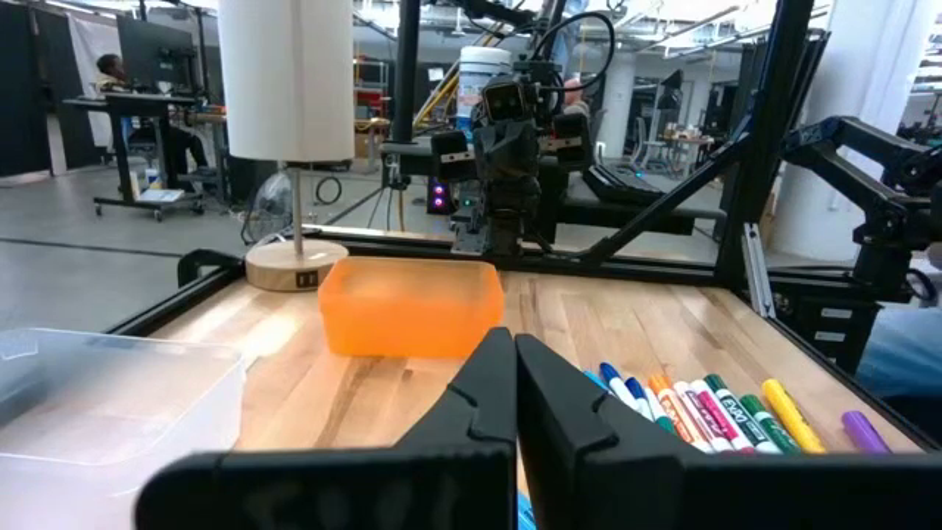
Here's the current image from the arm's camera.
1. Centring the purple highlighter at (858, 427) horizontally in the frame: does it need to travel right or left?
left
2. Taking the purple highlighter at (858, 427) as reference, does the blue marker at (636, 389) lie to the right or left of it in the picture?
left
